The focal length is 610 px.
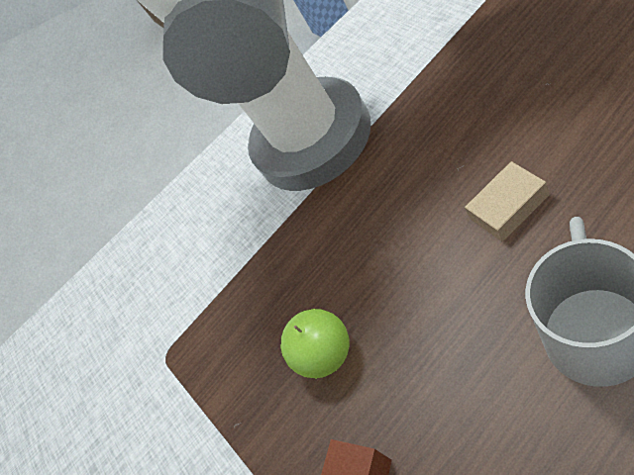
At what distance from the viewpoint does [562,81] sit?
23.59 inches

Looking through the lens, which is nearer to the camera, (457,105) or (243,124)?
(457,105)

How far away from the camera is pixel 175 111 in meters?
2.495

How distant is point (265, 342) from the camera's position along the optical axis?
598 mm

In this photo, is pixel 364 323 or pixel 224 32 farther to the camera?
pixel 364 323

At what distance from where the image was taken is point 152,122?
2.529 m

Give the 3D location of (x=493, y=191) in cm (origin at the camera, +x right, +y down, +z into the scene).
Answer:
(15.9, -4.1, 54.3)

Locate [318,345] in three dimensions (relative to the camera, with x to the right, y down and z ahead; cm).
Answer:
(0.1, 9.0, 51.1)

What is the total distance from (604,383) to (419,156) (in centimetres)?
29.3

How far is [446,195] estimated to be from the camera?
59.2cm

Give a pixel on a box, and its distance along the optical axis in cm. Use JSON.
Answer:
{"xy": [507, 201], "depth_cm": 53.2}

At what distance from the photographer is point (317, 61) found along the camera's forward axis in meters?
0.789

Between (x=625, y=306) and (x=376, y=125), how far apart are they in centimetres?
33.3

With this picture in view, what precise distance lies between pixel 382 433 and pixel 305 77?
0.347 m

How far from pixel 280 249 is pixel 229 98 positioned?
16.7 cm

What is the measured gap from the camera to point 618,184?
516 millimetres

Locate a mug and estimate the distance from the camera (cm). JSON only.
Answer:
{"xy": [592, 309], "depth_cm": 46.9}

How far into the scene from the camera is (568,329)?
0.470 metres
